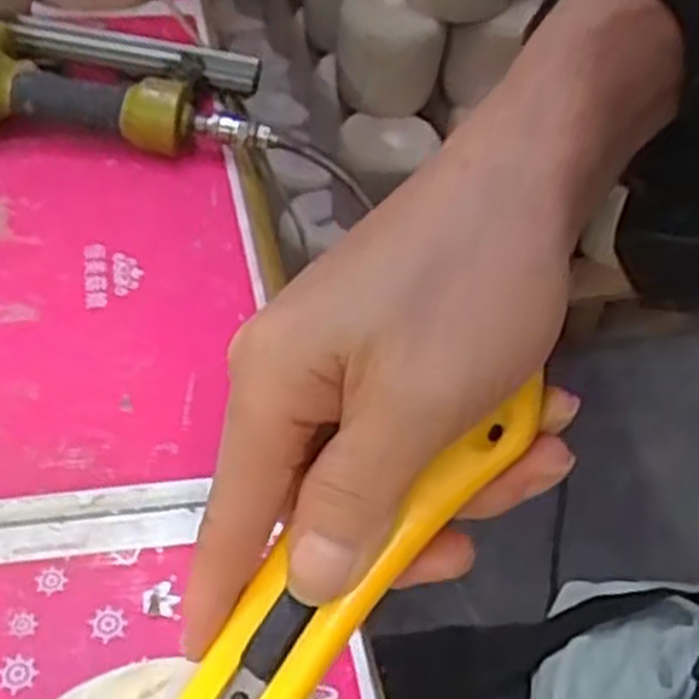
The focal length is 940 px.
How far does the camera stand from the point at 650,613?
486mm

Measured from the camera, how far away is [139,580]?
0.440 m

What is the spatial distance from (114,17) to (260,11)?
0.905 metres

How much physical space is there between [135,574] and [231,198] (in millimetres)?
288

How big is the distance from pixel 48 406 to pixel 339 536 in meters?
0.335

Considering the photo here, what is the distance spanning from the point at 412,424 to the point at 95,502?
29.9 centimetres

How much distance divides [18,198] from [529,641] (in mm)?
428

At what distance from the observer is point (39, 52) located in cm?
69.3

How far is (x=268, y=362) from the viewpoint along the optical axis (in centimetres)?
20.8

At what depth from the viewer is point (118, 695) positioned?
10.51 inches

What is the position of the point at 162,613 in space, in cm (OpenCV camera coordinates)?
(-8.7, 12.2, 42.9)

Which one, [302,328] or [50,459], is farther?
[50,459]

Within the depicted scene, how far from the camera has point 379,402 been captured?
20.1 cm

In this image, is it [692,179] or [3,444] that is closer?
[692,179]

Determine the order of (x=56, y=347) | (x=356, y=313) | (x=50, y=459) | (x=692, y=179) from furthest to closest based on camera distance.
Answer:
(x=56, y=347)
(x=50, y=459)
(x=692, y=179)
(x=356, y=313)

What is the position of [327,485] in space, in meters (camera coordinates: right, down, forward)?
(-0.005, 0.031, 0.212)

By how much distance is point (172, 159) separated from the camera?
674mm

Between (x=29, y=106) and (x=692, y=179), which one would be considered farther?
(x=29, y=106)

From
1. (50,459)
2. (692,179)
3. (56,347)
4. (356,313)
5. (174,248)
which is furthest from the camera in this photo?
(174,248)

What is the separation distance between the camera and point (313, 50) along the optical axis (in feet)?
4.565

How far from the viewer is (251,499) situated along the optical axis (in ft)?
0.720

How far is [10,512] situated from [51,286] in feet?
0.546

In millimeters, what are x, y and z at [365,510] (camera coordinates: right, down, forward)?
(3, 36, 214)
